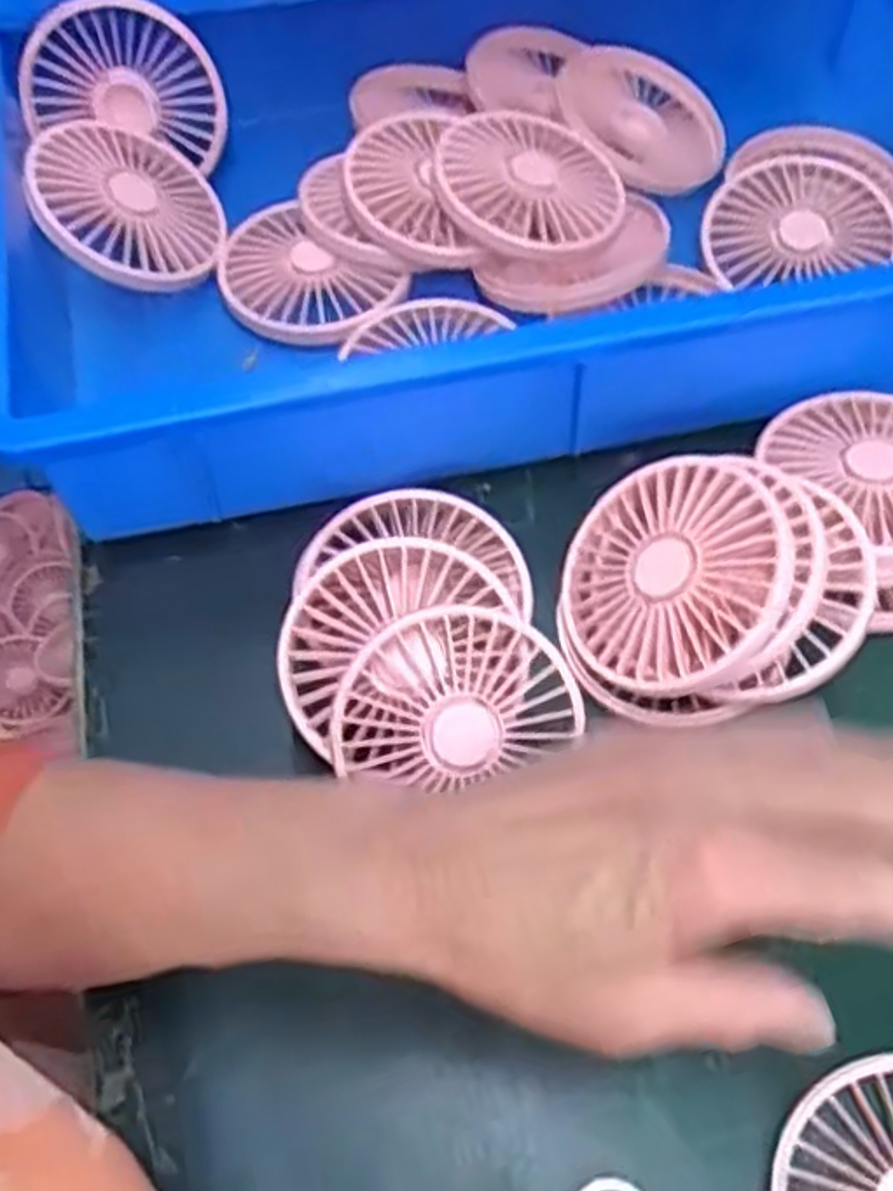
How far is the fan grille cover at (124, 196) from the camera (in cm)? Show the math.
Opposite edges: (27, 206), (222, 207)
Actual span ≈ 8.7 cm
Apparent span = sqrt((222 - 27)^2 + (207 - 206)^2) = 195 px
Focal length ≈ 1070 px
Distance from the camera = focal length * actual span / apparent span = 1070 * 8.7 / 195 = 47.7 cm
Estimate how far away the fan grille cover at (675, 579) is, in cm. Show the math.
Opposite edges: (672, 457), (672, 699)
Actual span ≈ 8.7 cm
Apparent span = 699 - 457 = 242 px
Distance from the camera = focal length * actual span / apparent span = 1070 * 8.7 / 242 = 38.5 cm
